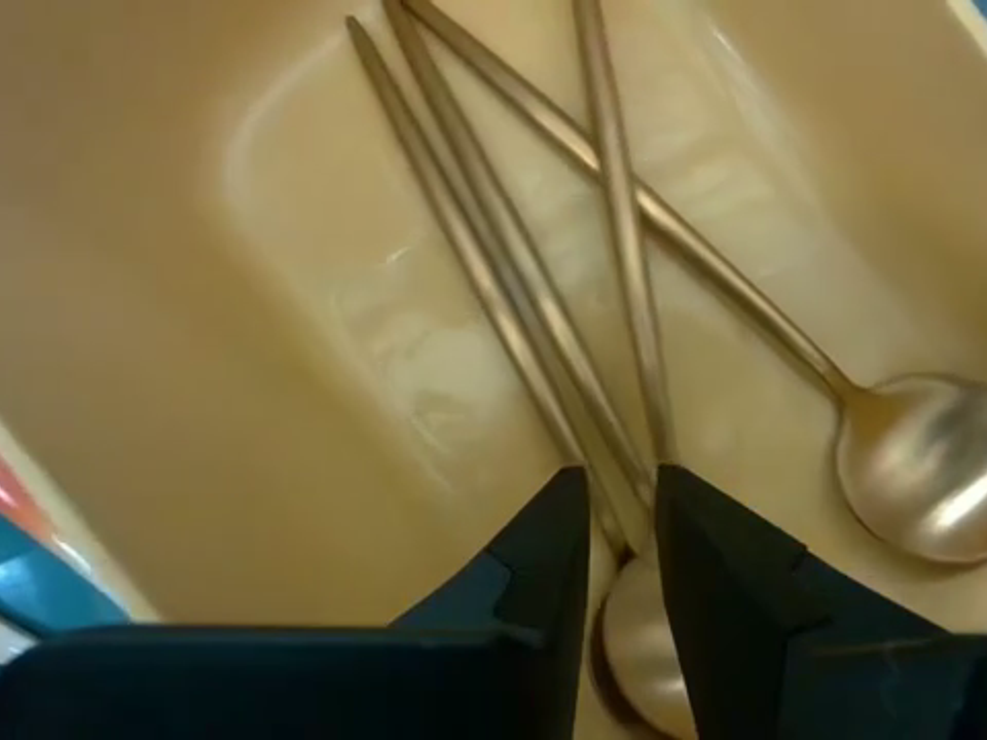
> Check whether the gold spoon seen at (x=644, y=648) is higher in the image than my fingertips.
no
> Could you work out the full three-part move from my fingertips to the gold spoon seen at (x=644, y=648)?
0.3 inches to the right; 1.7 inches down; 0.5 inches forward
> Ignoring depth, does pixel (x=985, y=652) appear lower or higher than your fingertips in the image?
lower
